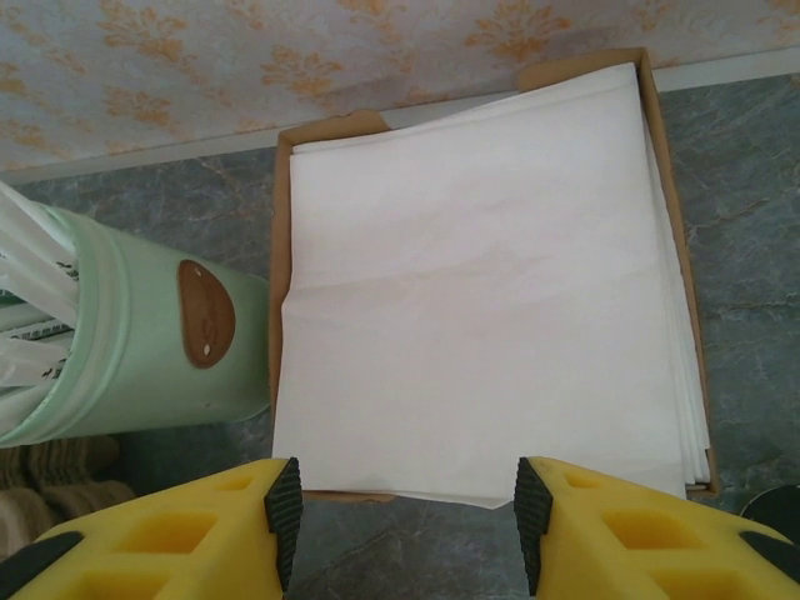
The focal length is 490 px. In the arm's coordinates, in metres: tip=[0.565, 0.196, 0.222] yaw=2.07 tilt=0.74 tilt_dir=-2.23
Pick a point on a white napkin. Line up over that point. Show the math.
White napkin: pixel (479, 324)
Spot straight below the gripper: (516, 434)
Offset right in the picture ≈ -0.017 m
Offset up in the picture ≈ 0.055 m
Picture right, in the arm's axes = (cos(yaw), sin(yaw)) = (cos(2.07), sin(2.07)) = (-0.479, 0.878)
Picture up, in the arm's axes = (-sin(yaw), cos(yaw)) = (-0.878, -0.479)
Move = offset right × picture right + offset up × picture up = -0.017 × (-0.479, 0.878) + 0.055 × (-0.878, -0.479) = (-0.040, -0.041) m
Target = tip + move = (0.565, 0.196) + (-0.040, -0.041) = (0.525, 0.155) m
Distance to move = √((-0.040)² + (-0.041)²) = 0.057 m
Already lined up (within 0.02 m)? 0.057 ≥ 0.02, so no
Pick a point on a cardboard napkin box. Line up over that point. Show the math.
Cardboard napkin box: pixel (554, 71)
Spot straight below the gripper: (516, 434)
Offset right in the picture ≈ 0.029 m
Offset up in the picture ≈ 0.186 m
Picture right, in the arm's axes = (cos(yaw), sin(yaw)) = (cos(2.07), sin(2.07)) = (-0.479, 0.878)
Picture up, in the arm's axes = (-sin(yaw), cos(yaw)) = (-0.878, -0.479)
Move = offset right × picture right + offset up × picture up = 0.029 × (-0.479, 0.878) + 0.186 × (-0.878, -0.479) = (-0.177, -0.064) m
Target = tip + move = (0.565, 0.196) + (-0.177, -0.064) = (0.388, 0.132) m
Distance to move = √((-0.177)² + (-0.064)²) = 0.188 m
Already lined up (within 0.02 m)? 0.188 ≥ 0.02, so no
